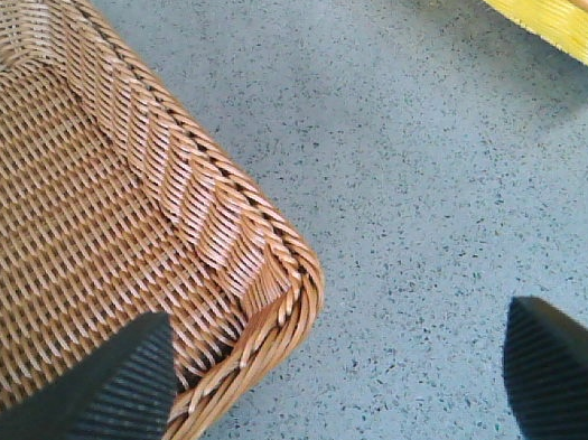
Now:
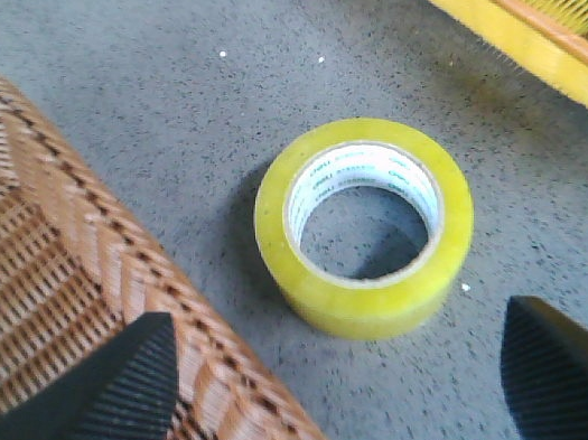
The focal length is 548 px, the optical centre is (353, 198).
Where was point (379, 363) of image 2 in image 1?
[338, 218]
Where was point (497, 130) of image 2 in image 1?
[464, 55]
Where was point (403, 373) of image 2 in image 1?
[358, 227]
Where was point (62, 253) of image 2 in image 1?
[80, 114]
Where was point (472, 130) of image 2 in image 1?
[441, 53]
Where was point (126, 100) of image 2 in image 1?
[149, 13]
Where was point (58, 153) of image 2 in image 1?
[89, 17]
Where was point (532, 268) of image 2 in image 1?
[479, 157]
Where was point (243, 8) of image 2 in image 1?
out of view
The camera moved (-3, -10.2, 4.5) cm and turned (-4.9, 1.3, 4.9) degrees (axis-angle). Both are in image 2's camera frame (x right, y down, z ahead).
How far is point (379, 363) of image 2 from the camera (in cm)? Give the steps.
In image 1: (338, 218)
Lens distortion: small
With the camera's turn undone = (338, 218) rotated by (4.9, -1.3, -4.9) degrees = (325, 173)
Shift in y = 173 − 363 = -190 px
Pixels from centre = 173 − 198 = -25 px
Depth = (focal length × move down − pixels from centre × move ahead) / shift = (548 × (-10.2) − (-25) × 4.5) / (-190) = (-5589.6 − (-112.5)) / (-190) = -5477.1 / (-190) = 28.8 cm
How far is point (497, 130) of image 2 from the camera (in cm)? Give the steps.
In image 1: (464, 55)
Lens distortion: small
With the camera's turn undone = (464, 55) rotated by (4.9, -1.3, -4.9) degrees = (439, -4)
Shift in y = -4 − 130 = -134 px
Pixels from centre = -4 − 198 = -202 px
Depth = (focal length × move down − pixels from centre × move ahead) / shift = (548 × (-10.2) − (-202) × 4.5) / (-134) = (-5589.6 − (-909)) / (-134) = -4680.6 / (-134) = 34.9 cm
